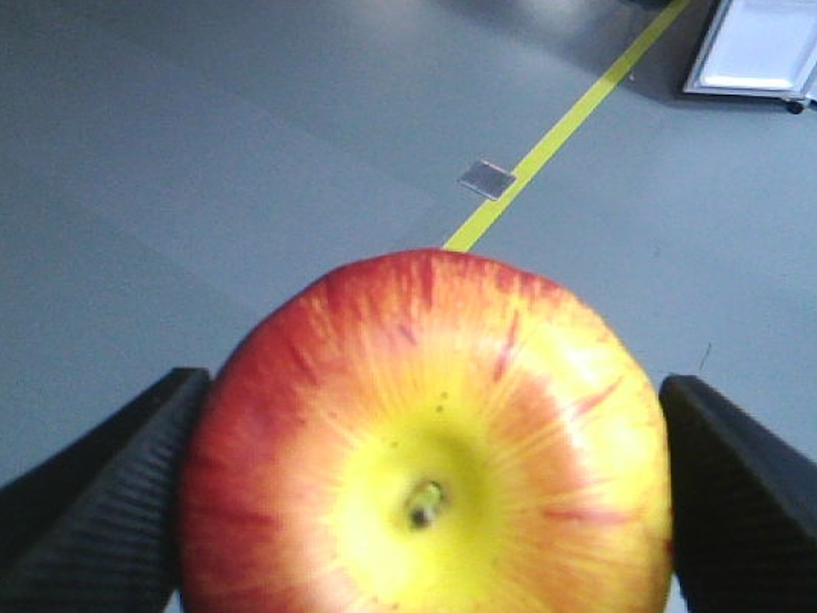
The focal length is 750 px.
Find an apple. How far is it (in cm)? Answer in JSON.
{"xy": [429, 446], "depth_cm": 10.3}
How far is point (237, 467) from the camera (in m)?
0.100
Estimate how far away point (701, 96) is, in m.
2.285
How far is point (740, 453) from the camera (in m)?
0.095
